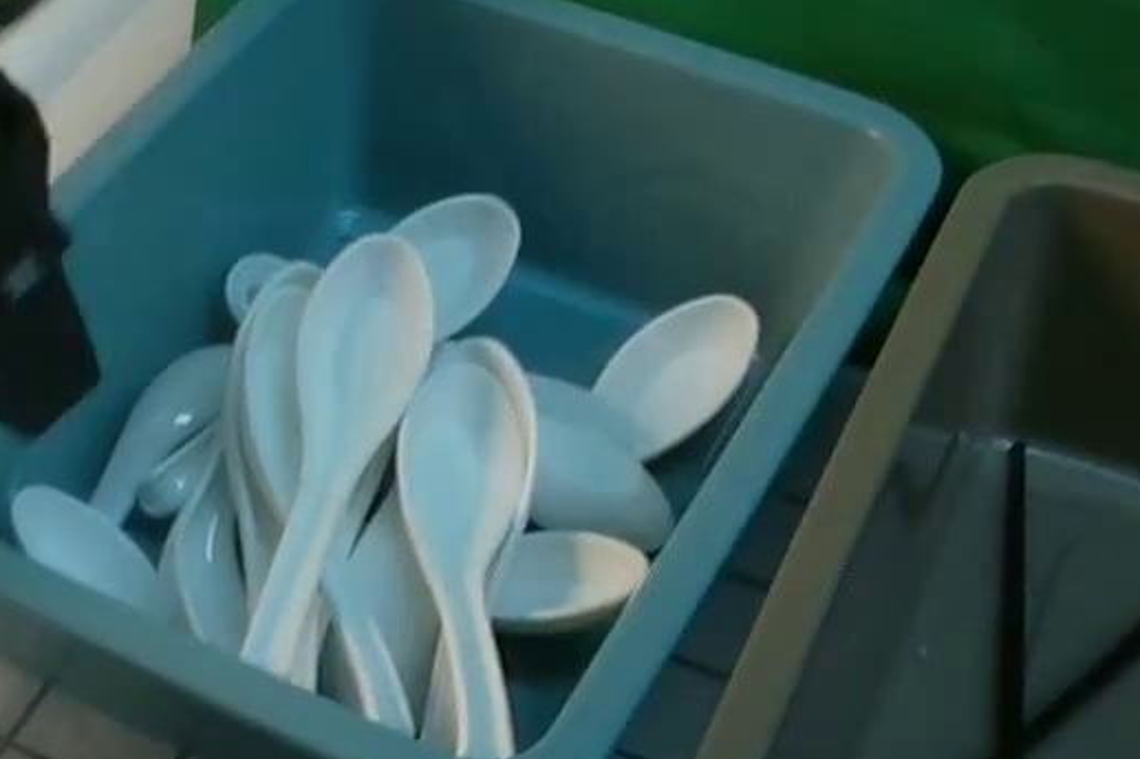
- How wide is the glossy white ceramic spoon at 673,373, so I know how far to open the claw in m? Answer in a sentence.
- The breadth of the glossy white ceramic spoon at 673,373 is about 0.038 meters.
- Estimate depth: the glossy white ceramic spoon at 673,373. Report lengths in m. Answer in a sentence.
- The estimated depth of the glossy white ceramic spoon at 673,373 from the camera is 0.642 meters.
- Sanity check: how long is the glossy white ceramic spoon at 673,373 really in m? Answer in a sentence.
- Measured end to end, the glossy white ceramic spoon at 673,373 is approximately 0.054 meters.
